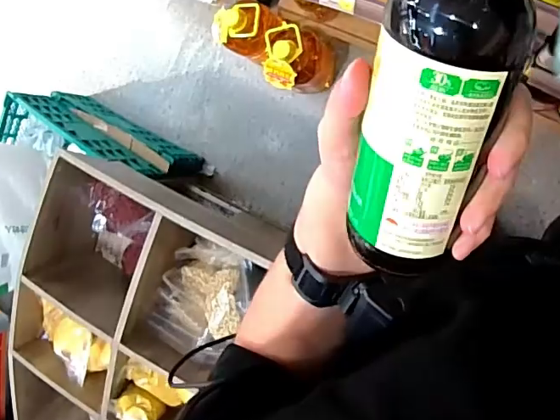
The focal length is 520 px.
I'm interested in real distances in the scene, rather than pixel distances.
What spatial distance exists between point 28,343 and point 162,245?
0.450m

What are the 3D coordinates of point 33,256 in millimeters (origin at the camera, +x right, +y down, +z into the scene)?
(-558, 101, 1064)

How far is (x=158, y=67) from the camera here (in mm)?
1777

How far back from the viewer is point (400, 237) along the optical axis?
10.00 inches

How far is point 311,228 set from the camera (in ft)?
1.233

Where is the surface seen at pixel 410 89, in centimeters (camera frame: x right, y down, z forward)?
(5.2, -4.9, 20.4)

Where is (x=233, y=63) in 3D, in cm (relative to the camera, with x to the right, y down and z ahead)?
(-17.2, -47.4, 169.1)

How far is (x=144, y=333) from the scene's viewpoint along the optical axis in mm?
1070

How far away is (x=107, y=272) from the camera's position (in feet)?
4.196

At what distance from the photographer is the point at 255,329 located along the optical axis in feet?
1.421

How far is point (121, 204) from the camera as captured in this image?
1.137 m

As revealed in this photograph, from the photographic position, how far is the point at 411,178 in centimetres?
22.9

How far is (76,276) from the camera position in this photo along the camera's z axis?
1.190m
